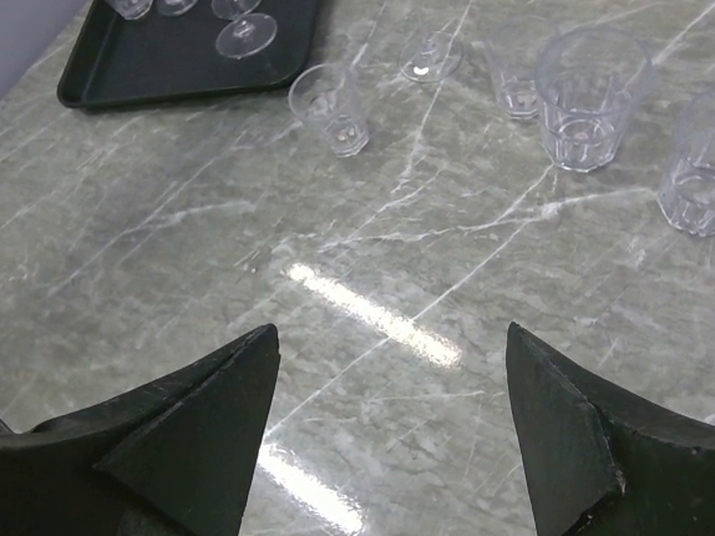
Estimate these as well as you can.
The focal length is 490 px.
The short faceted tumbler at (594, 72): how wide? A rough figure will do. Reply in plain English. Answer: Looks like 104 millimeters.
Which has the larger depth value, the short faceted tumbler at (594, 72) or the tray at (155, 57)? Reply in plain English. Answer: The tray.
